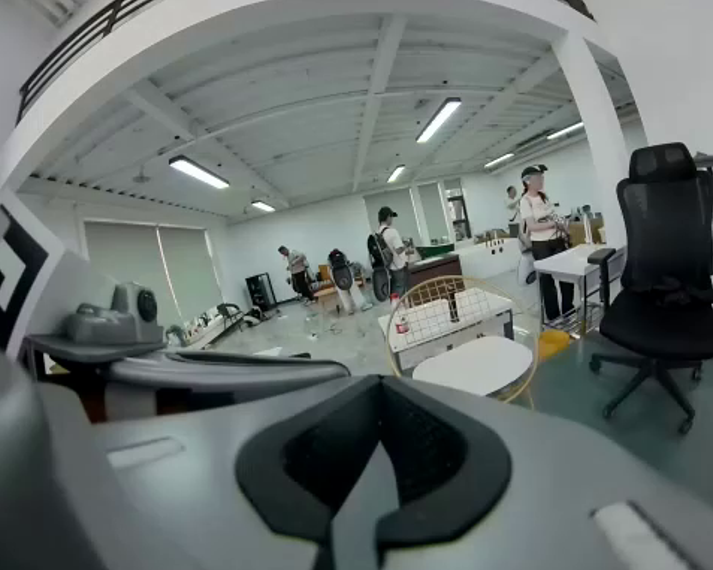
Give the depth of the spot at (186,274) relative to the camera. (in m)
4.18
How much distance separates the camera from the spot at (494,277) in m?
3.60
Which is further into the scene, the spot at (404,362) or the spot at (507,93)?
spot at (507,93)
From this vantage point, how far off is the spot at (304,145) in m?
3.01
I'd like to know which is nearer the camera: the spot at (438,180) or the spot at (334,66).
spot at (334,66)
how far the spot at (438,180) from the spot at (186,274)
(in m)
5.73
